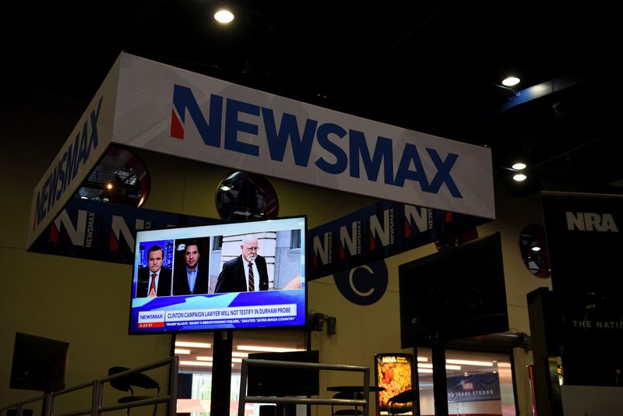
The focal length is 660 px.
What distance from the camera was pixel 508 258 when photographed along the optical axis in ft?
33.8

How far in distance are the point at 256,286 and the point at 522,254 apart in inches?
273

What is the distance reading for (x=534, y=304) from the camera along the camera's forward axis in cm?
305

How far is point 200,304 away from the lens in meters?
4.72

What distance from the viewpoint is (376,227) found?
531 cm

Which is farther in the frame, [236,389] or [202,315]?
[236,389]

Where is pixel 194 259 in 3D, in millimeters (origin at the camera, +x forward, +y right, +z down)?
(4875, -870, 379)

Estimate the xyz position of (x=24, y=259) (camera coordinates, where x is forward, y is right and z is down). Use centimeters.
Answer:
(699, -306, 55)

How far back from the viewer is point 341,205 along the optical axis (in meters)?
9.12

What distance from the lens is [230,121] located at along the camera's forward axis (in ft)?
8.32

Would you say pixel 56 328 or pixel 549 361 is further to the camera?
pixel 56 328

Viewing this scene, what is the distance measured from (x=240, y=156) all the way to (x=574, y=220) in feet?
5.79

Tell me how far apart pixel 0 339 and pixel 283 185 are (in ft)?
12.6

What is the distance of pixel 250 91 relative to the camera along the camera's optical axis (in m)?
2.63

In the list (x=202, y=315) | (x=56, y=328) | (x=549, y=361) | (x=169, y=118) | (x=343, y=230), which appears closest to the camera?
(x=169, y=118)

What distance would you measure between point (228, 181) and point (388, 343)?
3.04 meters

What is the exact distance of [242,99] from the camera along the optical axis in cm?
260

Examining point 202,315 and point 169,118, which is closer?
point 169,118

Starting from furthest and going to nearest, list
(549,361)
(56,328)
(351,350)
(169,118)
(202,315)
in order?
(351,350) > (56,328) > (202,315) > (549,361) > (169,118)

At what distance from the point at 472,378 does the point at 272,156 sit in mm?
7912

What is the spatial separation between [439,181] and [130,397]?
2648mm

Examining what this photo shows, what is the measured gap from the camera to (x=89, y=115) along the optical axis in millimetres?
2648

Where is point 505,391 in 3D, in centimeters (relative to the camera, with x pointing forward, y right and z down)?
(961, 284, 268)
